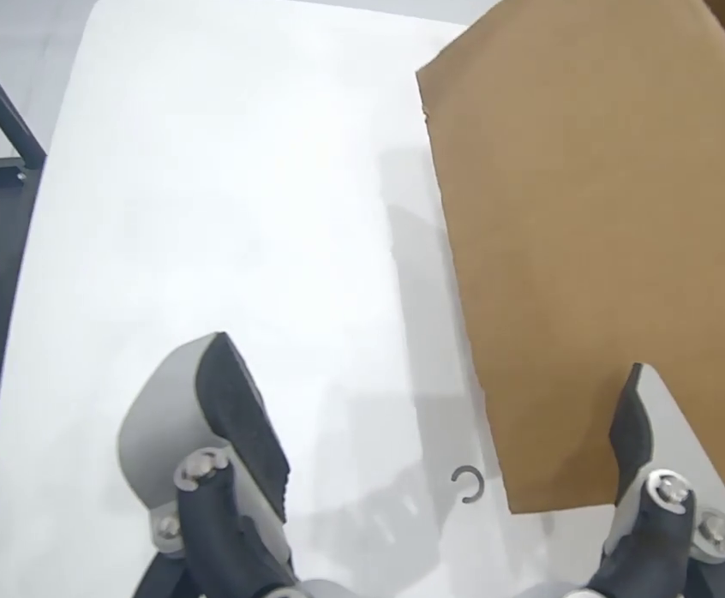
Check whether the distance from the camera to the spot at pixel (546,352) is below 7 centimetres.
no
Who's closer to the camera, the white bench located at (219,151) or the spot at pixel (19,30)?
The white bench located at (219,151) is closest.
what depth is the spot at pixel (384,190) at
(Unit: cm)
28.5 centimetres or so.
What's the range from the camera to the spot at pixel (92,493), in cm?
It's 18.6 centimetres away.
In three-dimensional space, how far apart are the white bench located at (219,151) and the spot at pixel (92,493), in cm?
Roughly 20.6 centimetres in a straight line.
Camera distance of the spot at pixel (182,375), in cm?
I'd estimate 9.4 centimetres.
